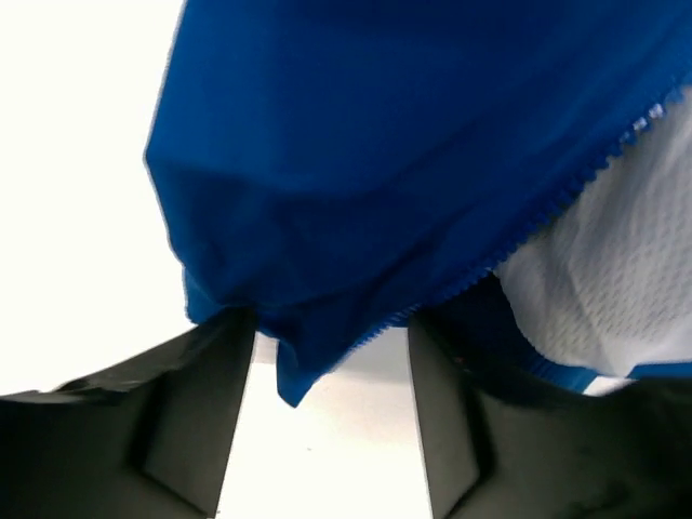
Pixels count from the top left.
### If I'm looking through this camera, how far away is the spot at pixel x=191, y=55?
0.100m.

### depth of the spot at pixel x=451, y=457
0.084m.

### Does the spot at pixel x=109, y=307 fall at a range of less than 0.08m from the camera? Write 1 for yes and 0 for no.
0

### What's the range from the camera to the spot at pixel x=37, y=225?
0.134m.

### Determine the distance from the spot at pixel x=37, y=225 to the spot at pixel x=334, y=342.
0.102m.

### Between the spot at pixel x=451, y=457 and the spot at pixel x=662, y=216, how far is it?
0.065m.

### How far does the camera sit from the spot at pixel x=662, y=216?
0.085m.

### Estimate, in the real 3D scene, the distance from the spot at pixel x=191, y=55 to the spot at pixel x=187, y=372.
0.073m.

